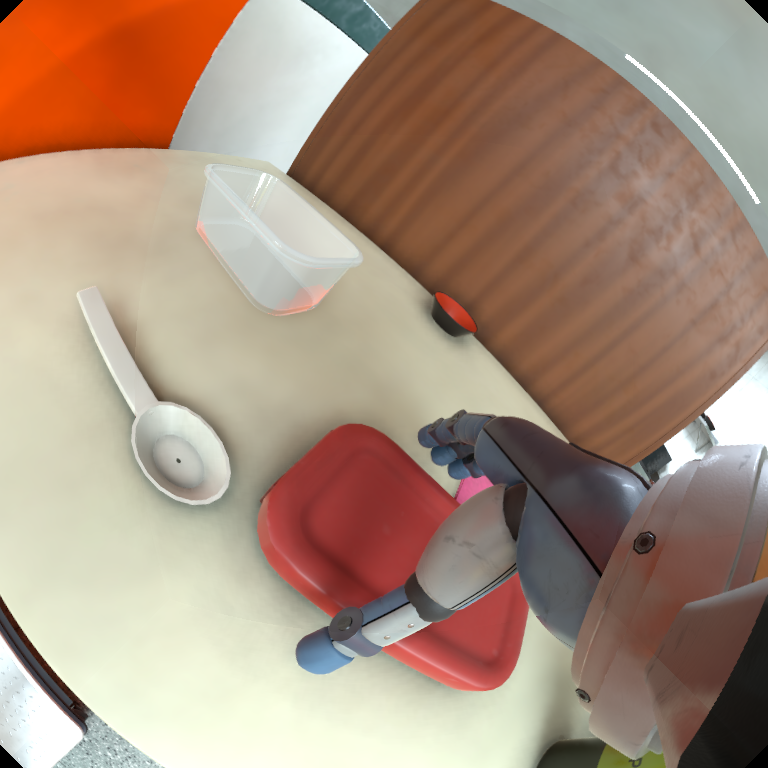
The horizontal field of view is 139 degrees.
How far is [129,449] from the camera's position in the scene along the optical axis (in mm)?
109

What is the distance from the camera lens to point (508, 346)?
0.466 metres

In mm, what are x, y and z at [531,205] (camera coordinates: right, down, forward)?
(209, -253, 367)

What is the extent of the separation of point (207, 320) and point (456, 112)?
1.502 feet

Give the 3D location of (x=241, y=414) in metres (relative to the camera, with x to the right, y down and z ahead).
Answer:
(-0.077, 0.017, 0.160)

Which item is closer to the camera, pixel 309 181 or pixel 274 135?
pixel 309 181

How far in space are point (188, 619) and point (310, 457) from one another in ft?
0.301

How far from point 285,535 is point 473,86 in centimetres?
57.1

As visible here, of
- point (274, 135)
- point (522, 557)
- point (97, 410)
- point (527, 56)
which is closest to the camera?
point (522, 557)

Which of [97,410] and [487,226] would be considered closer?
[97,410]

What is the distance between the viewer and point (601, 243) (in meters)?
0.344

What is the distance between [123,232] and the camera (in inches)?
6.83

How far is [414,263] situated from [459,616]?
465 mm

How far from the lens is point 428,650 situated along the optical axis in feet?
0.343

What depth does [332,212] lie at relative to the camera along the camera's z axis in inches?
18.44

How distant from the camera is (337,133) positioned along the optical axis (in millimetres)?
427

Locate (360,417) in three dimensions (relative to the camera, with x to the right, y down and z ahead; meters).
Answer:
(-0.016, 0.023, 0.216)

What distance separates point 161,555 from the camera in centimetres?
9.3

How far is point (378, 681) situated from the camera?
0.104 metres

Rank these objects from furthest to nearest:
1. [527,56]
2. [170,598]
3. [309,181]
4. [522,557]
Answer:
[309,181]
[527,56]
[170,598]
[522,557]

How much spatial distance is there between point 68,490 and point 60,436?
26 millimetres

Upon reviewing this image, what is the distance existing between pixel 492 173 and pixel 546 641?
54.6cm

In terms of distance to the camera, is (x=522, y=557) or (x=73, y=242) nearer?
(x=522, y=557)
